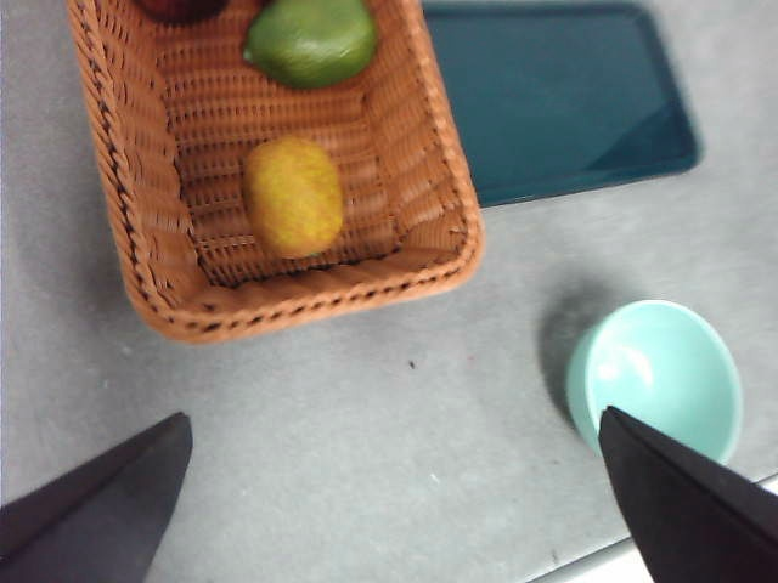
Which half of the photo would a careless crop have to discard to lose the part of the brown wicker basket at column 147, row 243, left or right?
Left.
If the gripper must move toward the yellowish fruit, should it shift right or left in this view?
Left.
